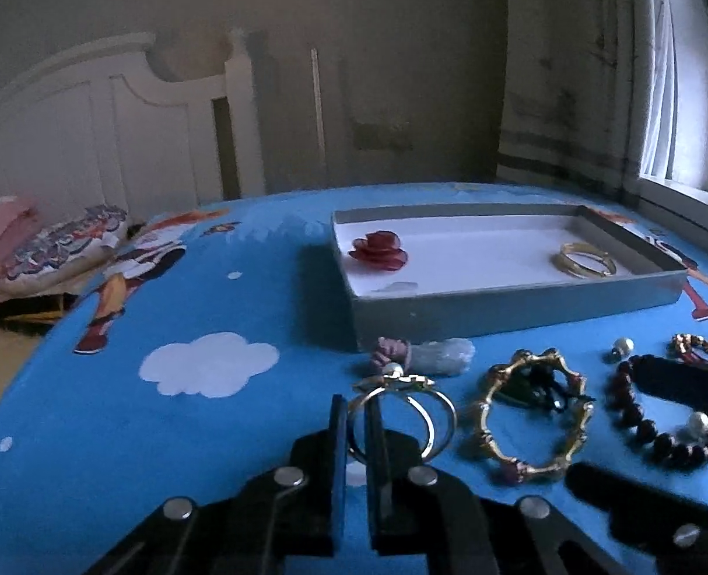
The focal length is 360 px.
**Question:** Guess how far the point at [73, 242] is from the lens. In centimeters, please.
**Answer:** 57.9 cm

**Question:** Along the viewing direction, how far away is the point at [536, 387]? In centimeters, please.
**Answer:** 15.5 cm

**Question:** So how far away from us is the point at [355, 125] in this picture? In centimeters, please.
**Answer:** 95.5 cm

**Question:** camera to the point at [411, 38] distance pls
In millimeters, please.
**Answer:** 847 mm

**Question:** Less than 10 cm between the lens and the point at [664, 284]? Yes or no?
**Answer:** no

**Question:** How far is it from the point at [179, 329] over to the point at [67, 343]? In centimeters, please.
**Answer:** 11.2 cm

